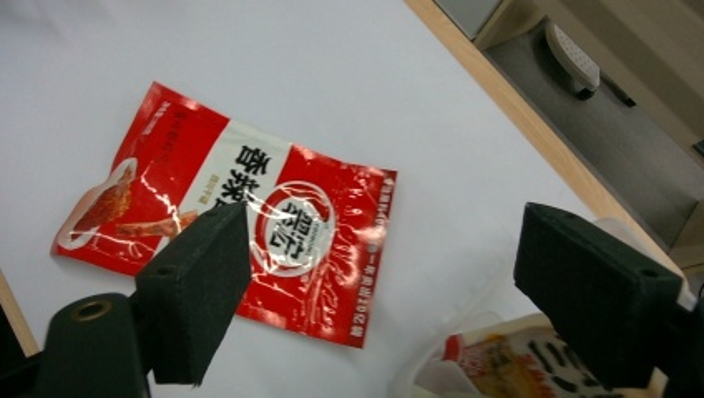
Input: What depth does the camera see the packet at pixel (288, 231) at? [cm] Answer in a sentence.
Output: The estimated depth of the packet at pixel (288, 231) from the camera is 29.0 cm.
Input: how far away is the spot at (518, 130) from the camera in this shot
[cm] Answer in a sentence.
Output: From the viewpoint of this photo, the spot at (518, 130) is 48.4 cm away.
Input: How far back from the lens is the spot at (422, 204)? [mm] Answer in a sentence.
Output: The estimated depth of the spot at (422, 204) from the camera is 351 mm.
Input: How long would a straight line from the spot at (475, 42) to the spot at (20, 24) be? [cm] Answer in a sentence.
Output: The direct distance between the spot at (475, 42) and the spot at (20, 24) works out to 152.8 cm.
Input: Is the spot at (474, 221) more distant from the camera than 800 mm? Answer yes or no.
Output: No
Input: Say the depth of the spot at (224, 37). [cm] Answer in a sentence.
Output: Along the camera's viewing axis, the spot at (224, 37) is 36.6 cm out.
